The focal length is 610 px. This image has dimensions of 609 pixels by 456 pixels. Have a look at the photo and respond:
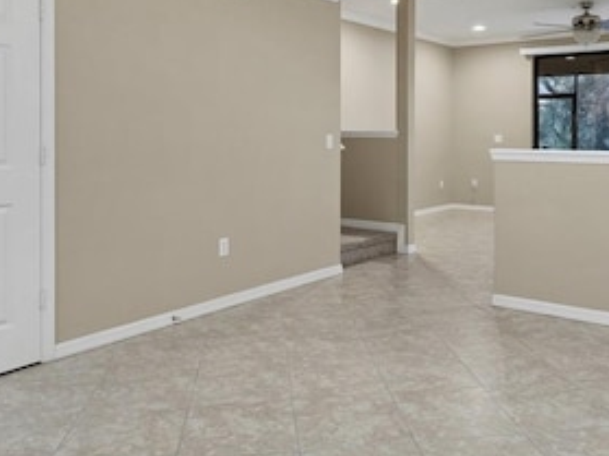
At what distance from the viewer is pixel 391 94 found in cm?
833

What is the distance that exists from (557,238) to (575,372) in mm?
1161

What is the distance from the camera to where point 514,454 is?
2459 mm

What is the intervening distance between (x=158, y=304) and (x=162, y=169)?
0.86 meters

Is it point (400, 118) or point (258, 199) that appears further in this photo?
point (400, 118)

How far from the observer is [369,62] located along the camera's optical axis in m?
7.86

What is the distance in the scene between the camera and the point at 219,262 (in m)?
4.50

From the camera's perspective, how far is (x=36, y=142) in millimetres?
3369

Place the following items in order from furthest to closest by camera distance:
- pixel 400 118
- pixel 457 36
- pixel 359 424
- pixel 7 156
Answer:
pixel 457 36, pixel 400 118, pixel 7 156, pixel 359 424

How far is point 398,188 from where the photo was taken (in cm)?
638

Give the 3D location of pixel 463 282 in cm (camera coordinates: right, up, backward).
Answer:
(135, -43, -514)

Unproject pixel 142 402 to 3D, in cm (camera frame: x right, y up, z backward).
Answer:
(-73, -78, -307)

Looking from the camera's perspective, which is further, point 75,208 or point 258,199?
point 258,199

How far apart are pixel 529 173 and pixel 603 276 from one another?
826mm

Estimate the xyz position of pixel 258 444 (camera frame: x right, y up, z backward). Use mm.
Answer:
(-170, -849, -2649)

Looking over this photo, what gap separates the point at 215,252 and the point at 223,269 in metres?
0.16

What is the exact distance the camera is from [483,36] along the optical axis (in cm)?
865

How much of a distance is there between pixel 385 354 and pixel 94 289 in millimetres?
1723

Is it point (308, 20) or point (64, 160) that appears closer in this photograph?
point (64, 160)

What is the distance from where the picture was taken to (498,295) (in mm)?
4446

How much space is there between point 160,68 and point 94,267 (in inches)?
50.4

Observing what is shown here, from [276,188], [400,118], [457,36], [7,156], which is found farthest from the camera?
[457,36]

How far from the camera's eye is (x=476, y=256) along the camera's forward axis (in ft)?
20.1
